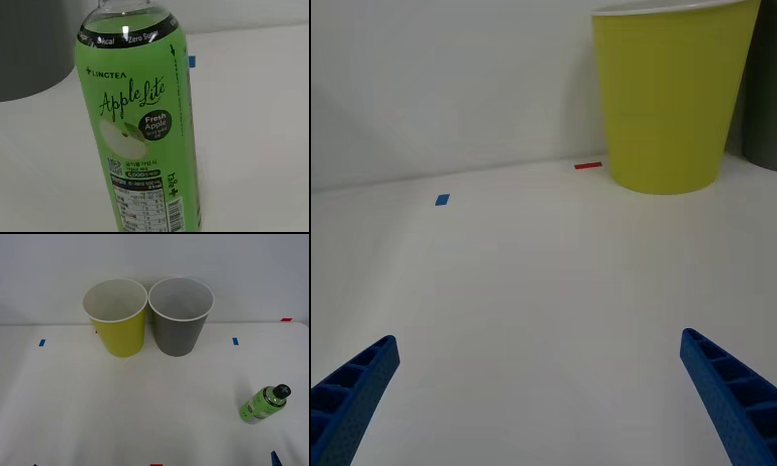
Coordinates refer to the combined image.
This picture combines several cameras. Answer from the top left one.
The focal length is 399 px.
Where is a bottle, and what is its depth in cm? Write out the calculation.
Position in the image: (139, 110)
Edges: (86, 108), (190, 87)
Size in pixels = √((190 − 86)² + (108 − 87)²) = 106 px
Real size ≈ 5.8 cm
Distance = focal length × real size ÷ size in pixels = 399 × 5.8 ÷ 106 = 21.8 cm
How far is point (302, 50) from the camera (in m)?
0.541
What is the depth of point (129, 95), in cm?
20.1
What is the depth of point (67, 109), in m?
0.466
